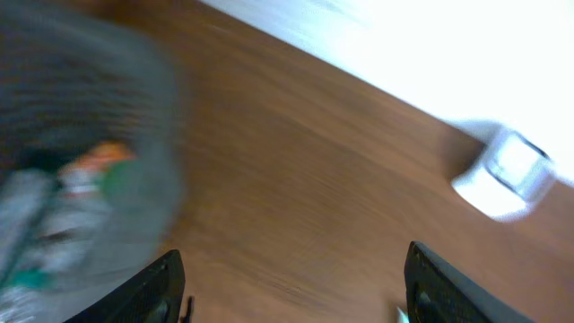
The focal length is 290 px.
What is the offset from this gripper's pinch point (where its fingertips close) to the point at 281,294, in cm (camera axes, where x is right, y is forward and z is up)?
(-1.0, 34.3, -16.6)

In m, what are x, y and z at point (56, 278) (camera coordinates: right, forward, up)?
(-0.319, 0.395, -0.159)

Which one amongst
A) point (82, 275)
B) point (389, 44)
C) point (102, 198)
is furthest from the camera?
point (389, 44)

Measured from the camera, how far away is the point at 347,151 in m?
0.53

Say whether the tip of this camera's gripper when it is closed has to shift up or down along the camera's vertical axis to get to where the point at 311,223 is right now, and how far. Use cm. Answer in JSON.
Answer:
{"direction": "down", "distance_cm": 6.7}

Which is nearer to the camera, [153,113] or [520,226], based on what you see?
[153,113]

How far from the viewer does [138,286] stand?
0.225 ft

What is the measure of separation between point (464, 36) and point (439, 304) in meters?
0.46

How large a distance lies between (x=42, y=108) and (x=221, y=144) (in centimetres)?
28.8

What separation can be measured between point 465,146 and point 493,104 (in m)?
0.10

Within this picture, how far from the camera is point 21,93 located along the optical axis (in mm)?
464

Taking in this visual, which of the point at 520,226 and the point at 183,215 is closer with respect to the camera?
the point at 183,215

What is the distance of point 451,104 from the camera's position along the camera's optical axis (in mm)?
536

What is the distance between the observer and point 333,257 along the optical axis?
0.47m

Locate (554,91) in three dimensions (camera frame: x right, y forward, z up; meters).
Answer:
(0.392, 0.425, 0.105)

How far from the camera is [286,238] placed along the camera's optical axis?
46.5cm

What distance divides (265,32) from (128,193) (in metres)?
0.39

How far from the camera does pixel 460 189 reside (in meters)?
0.51

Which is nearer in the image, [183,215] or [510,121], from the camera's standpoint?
[183,215]

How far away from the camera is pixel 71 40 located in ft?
1.66

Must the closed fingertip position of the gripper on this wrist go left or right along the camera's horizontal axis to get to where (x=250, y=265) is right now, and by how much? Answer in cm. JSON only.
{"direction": "left", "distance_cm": 5.7}

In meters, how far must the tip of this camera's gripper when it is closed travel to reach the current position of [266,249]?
0.38

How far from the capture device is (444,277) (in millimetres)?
66

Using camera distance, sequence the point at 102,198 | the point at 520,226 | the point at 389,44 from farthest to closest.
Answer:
the point at 520,226 → the point at 389,44 → the point at 102,198

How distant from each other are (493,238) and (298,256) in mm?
359

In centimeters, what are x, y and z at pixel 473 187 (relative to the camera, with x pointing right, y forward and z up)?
(31.4, 49.1, -4.4)

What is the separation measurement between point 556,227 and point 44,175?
2.900 feet
